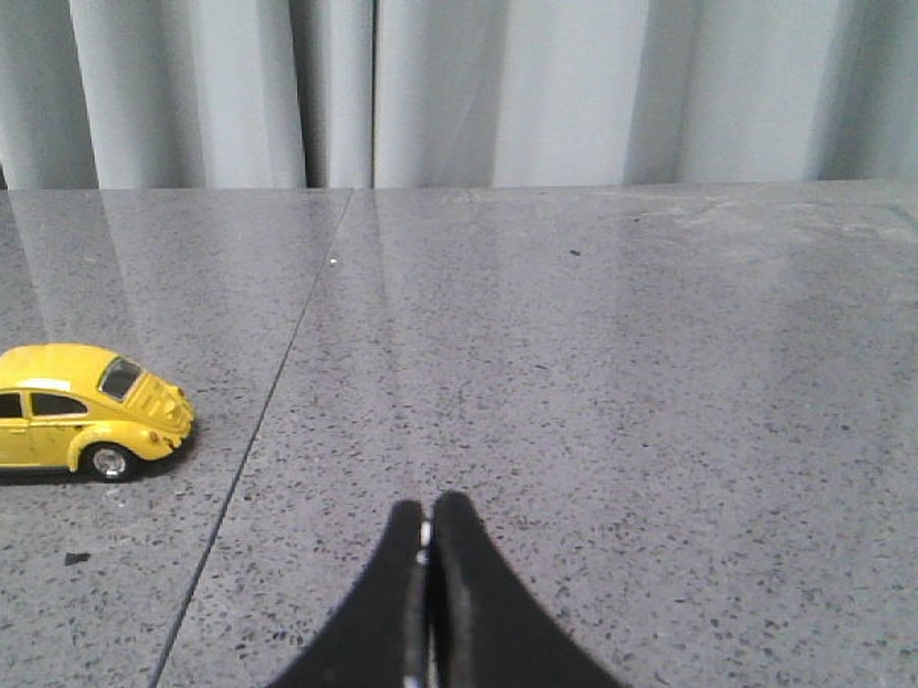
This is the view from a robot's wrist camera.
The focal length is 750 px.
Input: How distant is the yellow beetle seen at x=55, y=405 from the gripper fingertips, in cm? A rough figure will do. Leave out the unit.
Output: 20
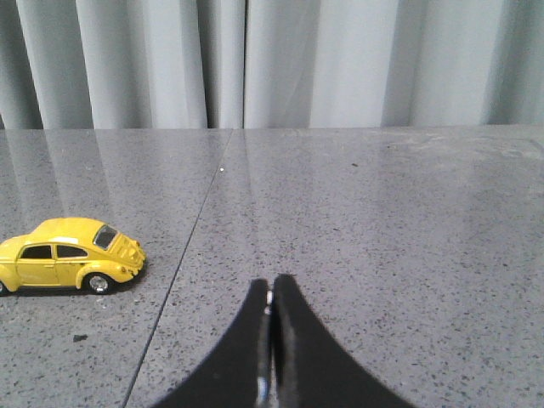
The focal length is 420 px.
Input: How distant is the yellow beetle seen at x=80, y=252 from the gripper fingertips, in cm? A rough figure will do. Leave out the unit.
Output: 20
